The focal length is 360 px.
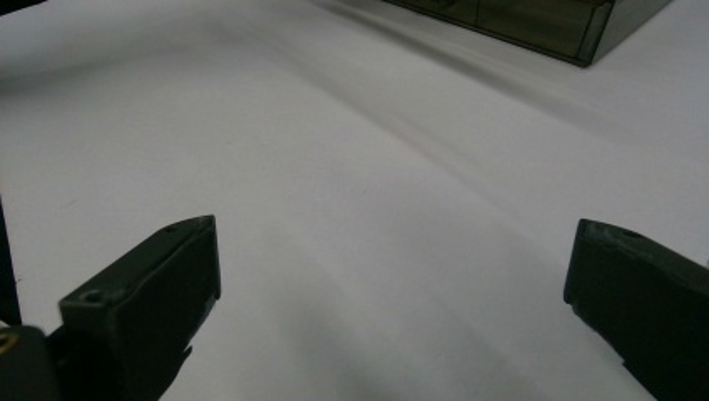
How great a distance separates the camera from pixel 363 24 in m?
0.28

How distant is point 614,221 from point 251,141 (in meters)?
0.18

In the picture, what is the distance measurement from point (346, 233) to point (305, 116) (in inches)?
3.58

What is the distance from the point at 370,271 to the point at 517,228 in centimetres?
6.3

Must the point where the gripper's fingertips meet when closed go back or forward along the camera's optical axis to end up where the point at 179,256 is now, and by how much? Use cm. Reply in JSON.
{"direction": "back", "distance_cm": 4.2}

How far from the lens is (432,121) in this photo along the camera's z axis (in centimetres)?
19.8

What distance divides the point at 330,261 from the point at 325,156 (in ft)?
0.21

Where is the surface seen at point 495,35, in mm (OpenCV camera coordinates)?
(96, -111, 242)

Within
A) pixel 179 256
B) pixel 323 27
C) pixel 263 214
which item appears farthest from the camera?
pixel 323 27

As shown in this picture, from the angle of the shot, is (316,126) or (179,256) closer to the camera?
(179,256)

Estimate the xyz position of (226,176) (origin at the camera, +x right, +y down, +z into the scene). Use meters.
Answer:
(-0.067, -0.014, 0.194)

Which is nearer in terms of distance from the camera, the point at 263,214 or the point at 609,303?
the point at 609,303

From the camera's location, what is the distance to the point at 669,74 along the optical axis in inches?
7.70

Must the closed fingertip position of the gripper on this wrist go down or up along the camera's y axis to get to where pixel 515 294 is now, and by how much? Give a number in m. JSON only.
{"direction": "down", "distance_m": 0.026}

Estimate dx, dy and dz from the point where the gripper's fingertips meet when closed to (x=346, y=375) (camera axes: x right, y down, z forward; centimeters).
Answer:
(-1.1, 5.1, 1.1)

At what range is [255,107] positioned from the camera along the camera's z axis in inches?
9.05

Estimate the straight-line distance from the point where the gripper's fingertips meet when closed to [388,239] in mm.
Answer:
43

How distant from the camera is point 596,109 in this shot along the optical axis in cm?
18.6

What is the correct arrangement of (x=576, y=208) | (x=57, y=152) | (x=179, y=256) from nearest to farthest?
(x=179, y=256) → (x=576, y=208) → (x=57, y=152)

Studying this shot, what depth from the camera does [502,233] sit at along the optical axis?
14.8cm

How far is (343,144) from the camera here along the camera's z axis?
19.6 centimetres

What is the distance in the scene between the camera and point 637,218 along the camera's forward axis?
0.14 m

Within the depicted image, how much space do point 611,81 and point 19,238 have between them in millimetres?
328

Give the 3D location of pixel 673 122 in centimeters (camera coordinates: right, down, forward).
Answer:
(15.4, -3.8, 17.3)

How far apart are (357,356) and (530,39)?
0.704 ft

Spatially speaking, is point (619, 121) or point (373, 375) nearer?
point (373, 375)

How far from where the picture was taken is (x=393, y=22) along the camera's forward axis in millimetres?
276
